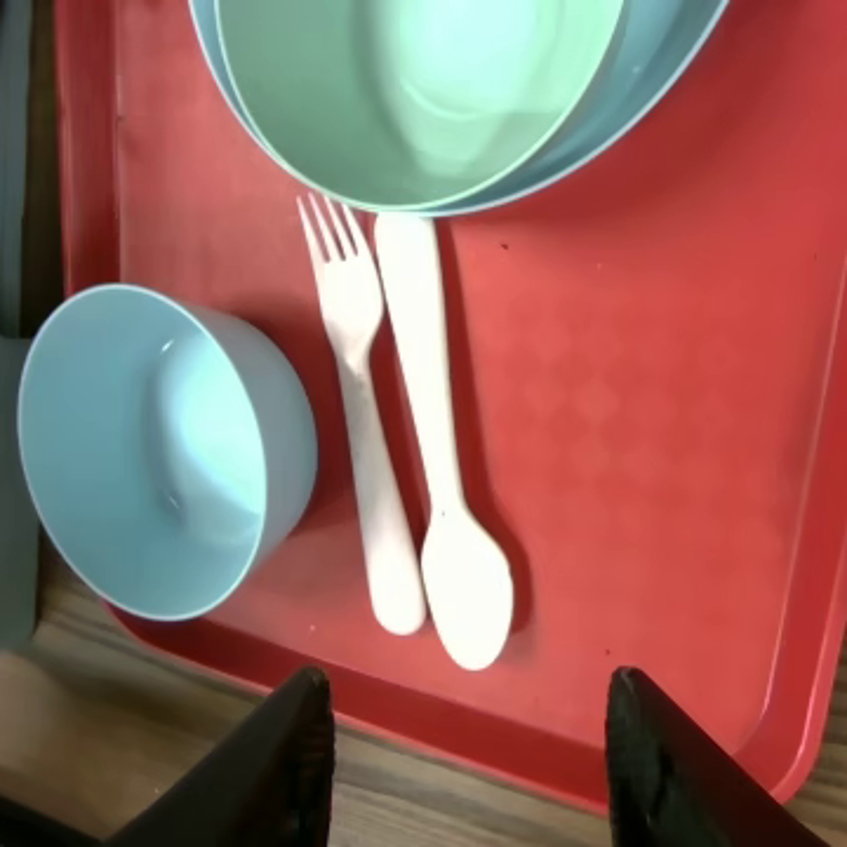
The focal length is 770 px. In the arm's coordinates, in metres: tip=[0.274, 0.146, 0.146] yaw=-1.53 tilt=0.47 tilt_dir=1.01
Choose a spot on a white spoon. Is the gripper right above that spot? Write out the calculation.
White spoon: pixel (467, 572)
Spot straight below the gripper: (665, 459)
Gap right in the image ≈ -0.063 m
Gap up in the image ≈ -0.044 m
Image right, in the arm's axes = (cos(yaw), sin(yaw)) = (cos(-1.53), sin(-1.53)) = (0.041, -0.999)
Image up, in the arm's axes = (-sin(yaw), cos(yaw)) = (0.999, 0.041)
Move = gap right * image right + gap up * image up = -0.063 * (0.041, -0.999) + (-0.044) * (0.999, 0.041) = (-0.047, 0.061) m
New position = tip + move = (0.274, 0.146) + (-0.047, 0.061) = (0.227, 0.207) m
Distance to move = sqrt((-0.047)^2 + 0.061^2) = 0.077 m
Lined up (within 0.02 m)? 0.077 >= 0.02, so no
